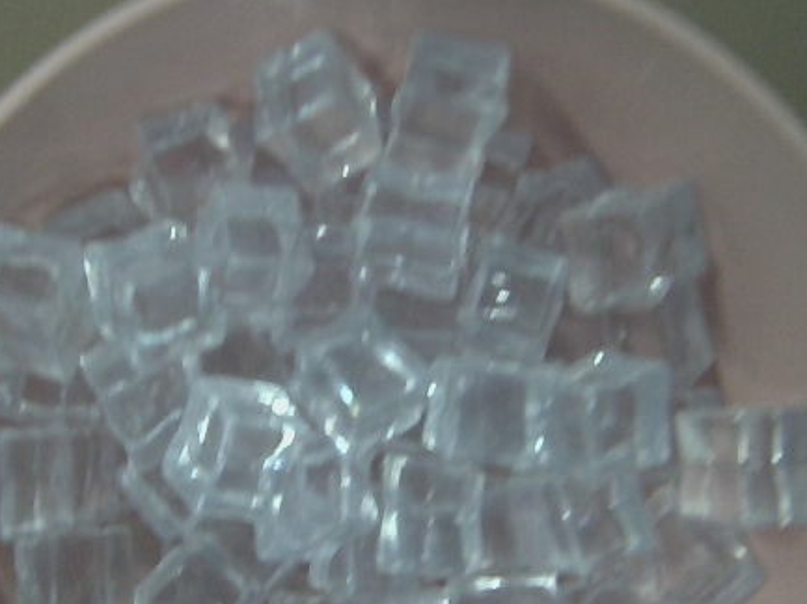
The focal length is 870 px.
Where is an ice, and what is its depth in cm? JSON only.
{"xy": [15, 297], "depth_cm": 18.7}
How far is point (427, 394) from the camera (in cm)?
19.8
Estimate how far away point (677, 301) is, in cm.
19.7
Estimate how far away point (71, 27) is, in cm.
26.6
